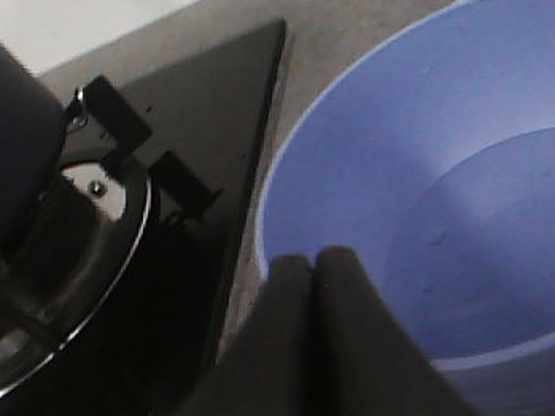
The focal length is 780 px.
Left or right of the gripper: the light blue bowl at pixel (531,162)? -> Right.
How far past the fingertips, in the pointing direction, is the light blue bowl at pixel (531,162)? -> 15.8 centimetres.
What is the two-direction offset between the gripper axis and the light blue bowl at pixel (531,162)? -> Right by 8.0 centimetres, then down by 5.1 centimetres.
